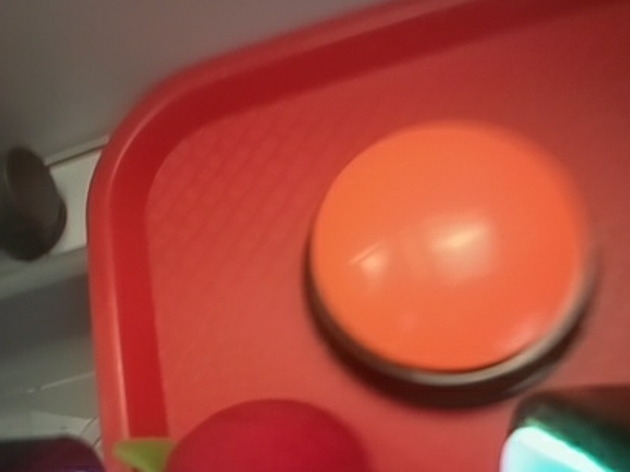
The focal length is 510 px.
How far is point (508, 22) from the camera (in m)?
0.185
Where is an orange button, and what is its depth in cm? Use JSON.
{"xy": [451, 232], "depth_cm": 13.1}
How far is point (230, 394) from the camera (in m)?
0.170
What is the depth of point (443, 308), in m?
0.128
